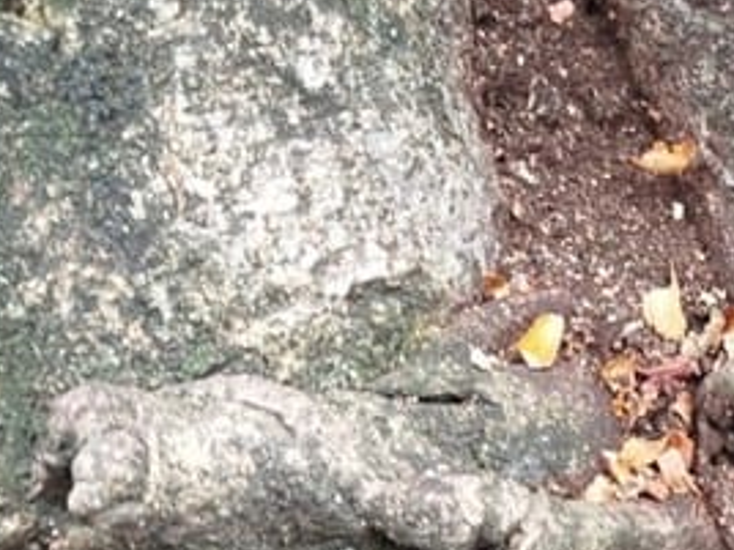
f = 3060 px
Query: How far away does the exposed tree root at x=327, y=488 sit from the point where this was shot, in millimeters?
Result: 868 millimeters
